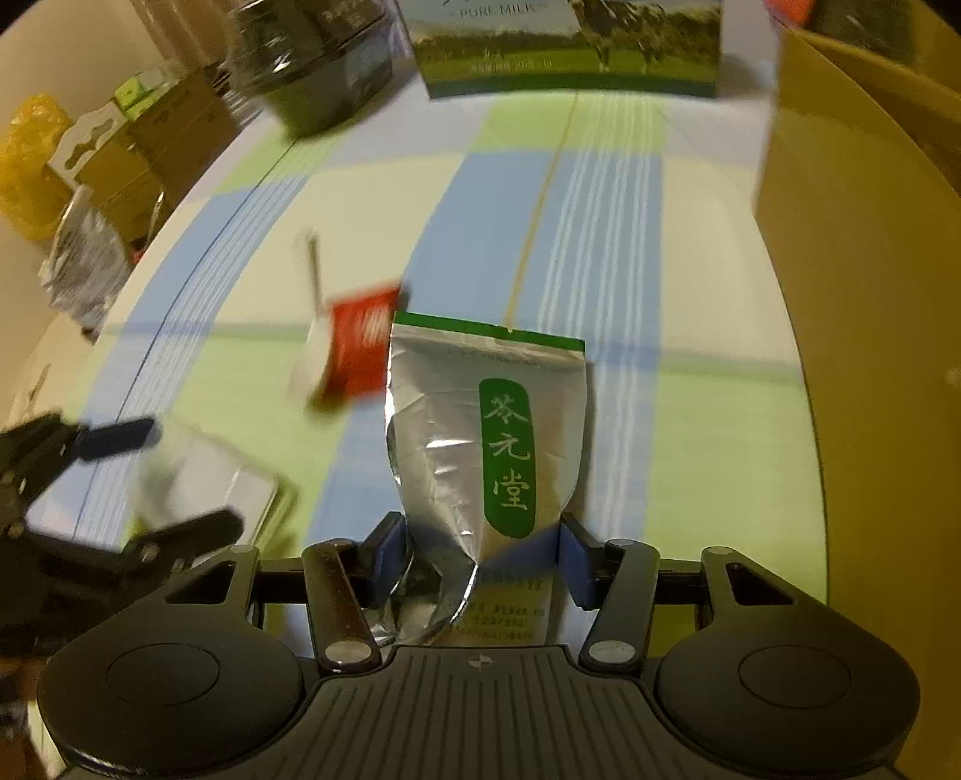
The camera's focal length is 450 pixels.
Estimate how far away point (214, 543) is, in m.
0.15
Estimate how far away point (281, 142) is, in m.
0.40
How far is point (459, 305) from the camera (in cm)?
23.5
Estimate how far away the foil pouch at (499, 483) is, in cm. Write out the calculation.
Actual span ≈ 5.3 cm
Endpoints: (395, 477), (573, 488)
Span in the image = √((573 − 395)² + (488 − 477)²) = 178 px
Depth = focal length × actual span ÷ span in the image = 450 × 5.3 ÷ 178 = 13.4 cm
